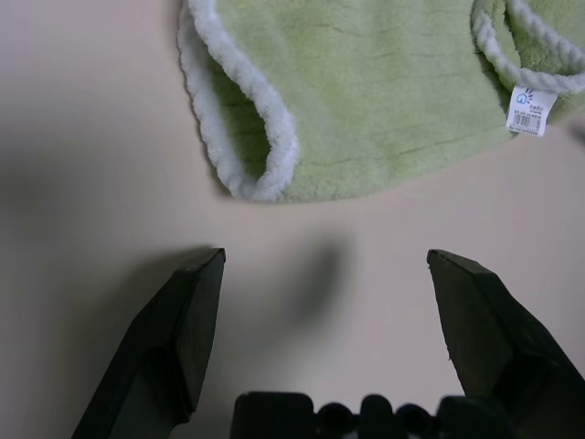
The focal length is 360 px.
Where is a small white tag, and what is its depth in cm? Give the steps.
Location: (530, 110)
Edge pixels: (525, 133), (535, 91)
Size in the image = √((535 - 525)² + (133 - 91)²) = 43 px
True size ≈ 2.1 cm
Depth = focal length · true size / size in the image = 360 · 2.1 / 43 = 17.6 cm
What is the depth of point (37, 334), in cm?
10.3
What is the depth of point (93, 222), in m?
0.113
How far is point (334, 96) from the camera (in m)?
0.139
